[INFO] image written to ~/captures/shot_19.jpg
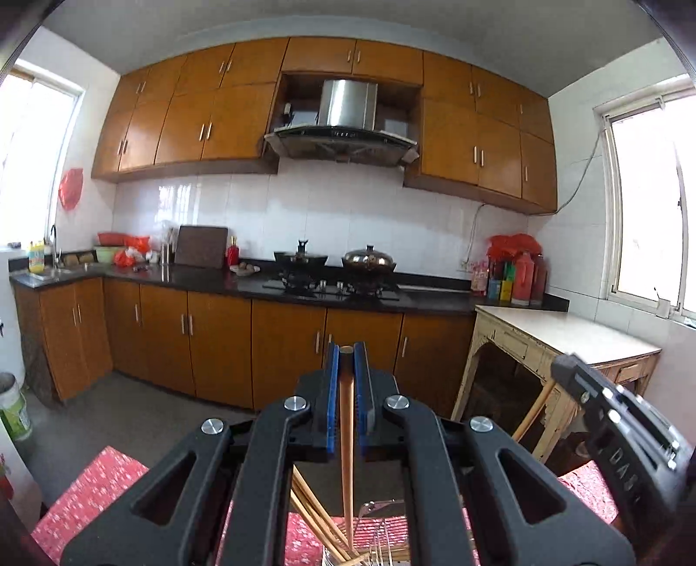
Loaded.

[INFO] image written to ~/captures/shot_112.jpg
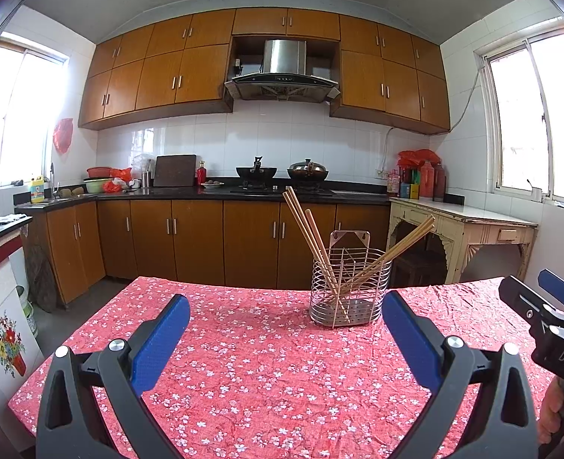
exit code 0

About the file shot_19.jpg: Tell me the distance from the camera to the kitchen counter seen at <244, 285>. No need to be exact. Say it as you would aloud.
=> One hundred thirty-one centimetres.
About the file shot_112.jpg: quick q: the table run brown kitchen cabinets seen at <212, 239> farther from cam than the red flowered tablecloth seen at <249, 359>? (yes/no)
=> Yes.
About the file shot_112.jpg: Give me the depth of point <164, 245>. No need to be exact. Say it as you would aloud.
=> One hundred forty-nine centimetres.
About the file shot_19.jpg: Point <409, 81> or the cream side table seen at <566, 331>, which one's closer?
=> The cream side table seen at <566, 331>.
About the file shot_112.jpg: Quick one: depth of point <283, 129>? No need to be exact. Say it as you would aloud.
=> One hundred eighty-seven centimetres.
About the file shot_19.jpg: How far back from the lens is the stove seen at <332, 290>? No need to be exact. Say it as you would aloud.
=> One hundred thirty-eight centimetres.
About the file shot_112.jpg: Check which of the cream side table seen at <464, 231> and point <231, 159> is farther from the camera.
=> Point <231, 159>.
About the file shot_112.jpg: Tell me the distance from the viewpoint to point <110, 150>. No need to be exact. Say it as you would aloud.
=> One hundred eighty-four centimetres.
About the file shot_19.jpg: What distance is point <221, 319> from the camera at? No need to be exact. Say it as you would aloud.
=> One hundred twenty-three centimetres.
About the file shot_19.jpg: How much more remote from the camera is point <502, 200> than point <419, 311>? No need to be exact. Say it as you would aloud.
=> Twenty-nine centimetres.
